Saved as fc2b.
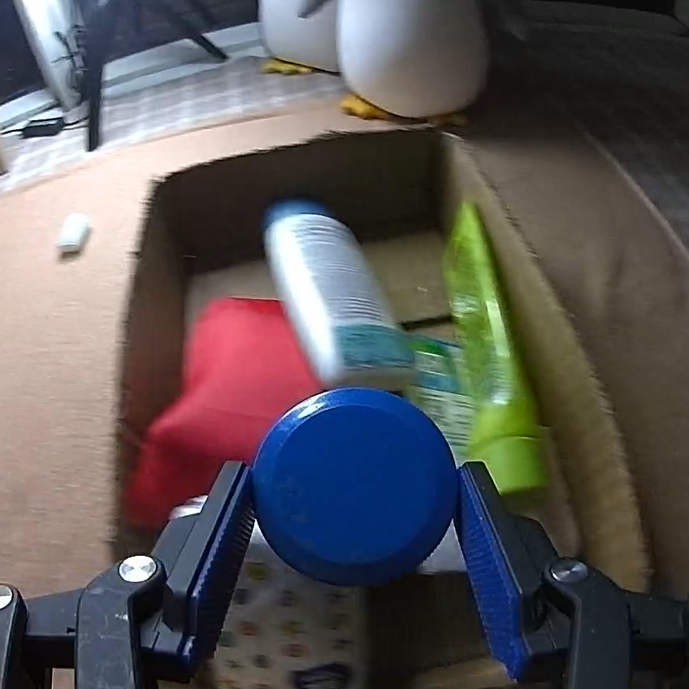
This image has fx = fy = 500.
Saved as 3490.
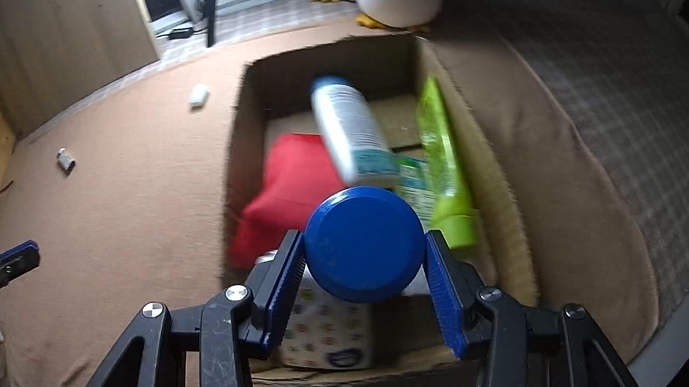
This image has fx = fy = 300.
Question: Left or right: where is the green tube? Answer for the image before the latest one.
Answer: Right.

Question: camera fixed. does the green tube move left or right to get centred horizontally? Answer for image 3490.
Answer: Left.

